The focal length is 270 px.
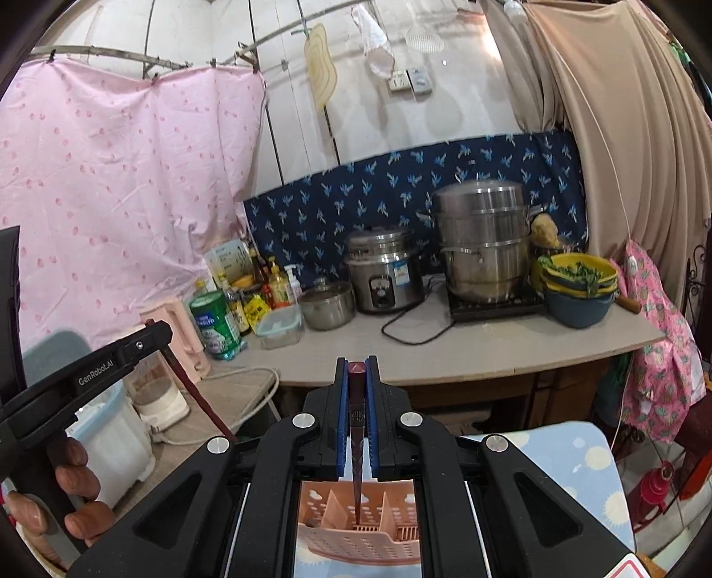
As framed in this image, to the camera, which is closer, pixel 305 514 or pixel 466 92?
pixel 305 514

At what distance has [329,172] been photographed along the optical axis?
1.014 meters

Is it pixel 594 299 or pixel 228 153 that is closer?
pixel 594 299

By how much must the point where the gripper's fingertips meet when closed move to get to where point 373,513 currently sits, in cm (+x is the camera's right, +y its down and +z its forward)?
(1.8, 23.7, 14.4)

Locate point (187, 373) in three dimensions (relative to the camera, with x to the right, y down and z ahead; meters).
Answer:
(-0.470, 0.205, 0.635)

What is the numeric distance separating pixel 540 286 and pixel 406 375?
0.521 m

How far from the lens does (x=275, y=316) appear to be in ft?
2.983

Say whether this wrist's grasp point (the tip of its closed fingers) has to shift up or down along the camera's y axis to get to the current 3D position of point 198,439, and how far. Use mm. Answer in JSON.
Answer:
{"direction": "down", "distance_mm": 254}

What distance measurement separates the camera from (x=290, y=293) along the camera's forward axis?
107.5 cm

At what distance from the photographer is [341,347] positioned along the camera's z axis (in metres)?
0.768

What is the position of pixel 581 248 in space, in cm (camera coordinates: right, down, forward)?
(82.3, -18.4, 75.4)

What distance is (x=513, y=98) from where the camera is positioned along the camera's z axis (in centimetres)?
78.9

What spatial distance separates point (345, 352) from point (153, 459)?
0.560 m

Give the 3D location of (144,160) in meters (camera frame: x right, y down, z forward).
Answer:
(-0.721, -0.469, 0.633)

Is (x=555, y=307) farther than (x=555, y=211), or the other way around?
(x=555, y=211)

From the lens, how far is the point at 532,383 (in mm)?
642

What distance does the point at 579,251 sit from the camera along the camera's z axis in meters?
0.760

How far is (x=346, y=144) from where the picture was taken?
1058 millimetres

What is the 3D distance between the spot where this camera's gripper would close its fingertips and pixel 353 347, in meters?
0.628

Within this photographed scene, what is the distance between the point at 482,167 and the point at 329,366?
0.870 meters

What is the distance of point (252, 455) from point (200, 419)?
59.4cm

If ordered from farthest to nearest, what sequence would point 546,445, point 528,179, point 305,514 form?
point 528,179 > point 546,445 > point 305,514

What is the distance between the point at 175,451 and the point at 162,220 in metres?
0.722

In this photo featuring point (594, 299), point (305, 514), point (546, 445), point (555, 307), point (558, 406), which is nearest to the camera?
point (305, 514)

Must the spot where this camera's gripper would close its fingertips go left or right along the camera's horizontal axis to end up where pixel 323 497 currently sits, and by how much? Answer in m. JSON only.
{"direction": "left", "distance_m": 0.043}

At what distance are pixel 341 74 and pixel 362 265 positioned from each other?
2.968ft

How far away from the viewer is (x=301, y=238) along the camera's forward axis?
3.877ft
